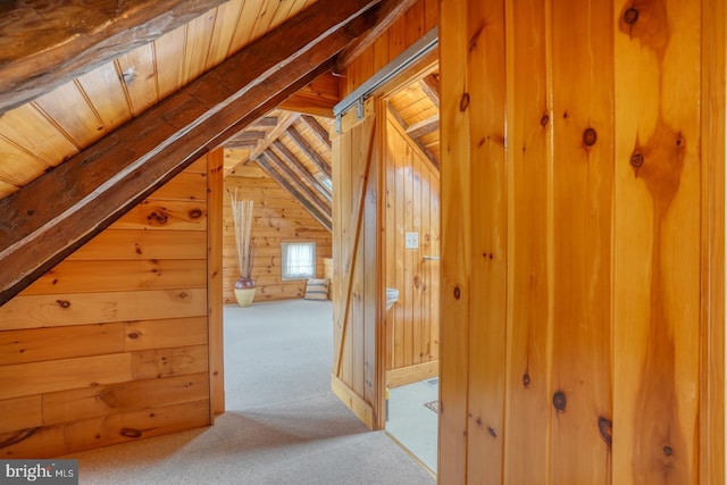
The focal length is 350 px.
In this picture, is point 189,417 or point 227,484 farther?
point 189,417

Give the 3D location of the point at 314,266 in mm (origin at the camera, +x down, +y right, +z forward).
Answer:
(501, -1038, 7312)

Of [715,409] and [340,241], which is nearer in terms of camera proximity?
[715,409]

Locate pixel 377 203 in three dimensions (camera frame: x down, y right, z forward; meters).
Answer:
(-0.24, 0.09, 2.13)

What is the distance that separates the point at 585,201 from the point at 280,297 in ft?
21.5

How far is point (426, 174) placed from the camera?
303 centimetres

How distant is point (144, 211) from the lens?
2.04m

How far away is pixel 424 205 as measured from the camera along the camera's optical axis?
303cm

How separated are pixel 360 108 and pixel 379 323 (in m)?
1.38

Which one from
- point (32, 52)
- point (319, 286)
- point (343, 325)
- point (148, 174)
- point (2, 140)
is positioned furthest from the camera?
point (319, 286)

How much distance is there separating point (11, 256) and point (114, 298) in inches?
38.7

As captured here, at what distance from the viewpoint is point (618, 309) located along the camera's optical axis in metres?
0.77

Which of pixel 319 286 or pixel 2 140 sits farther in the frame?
pixel 319 286

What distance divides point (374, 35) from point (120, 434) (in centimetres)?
277

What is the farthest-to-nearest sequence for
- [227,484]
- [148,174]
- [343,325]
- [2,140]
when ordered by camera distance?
[343,325], [227,484], [148,174], [2,140]

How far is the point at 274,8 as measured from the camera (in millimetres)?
984

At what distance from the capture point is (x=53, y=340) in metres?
1.87

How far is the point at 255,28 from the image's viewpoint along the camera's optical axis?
1004 mm

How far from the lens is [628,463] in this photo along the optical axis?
0.75 m

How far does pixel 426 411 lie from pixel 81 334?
7.22 feet

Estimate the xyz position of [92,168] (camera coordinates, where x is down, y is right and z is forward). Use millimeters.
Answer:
(-178, -652, 838)

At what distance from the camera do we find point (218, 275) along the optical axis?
88.7 inches

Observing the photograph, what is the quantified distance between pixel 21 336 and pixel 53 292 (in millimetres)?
262
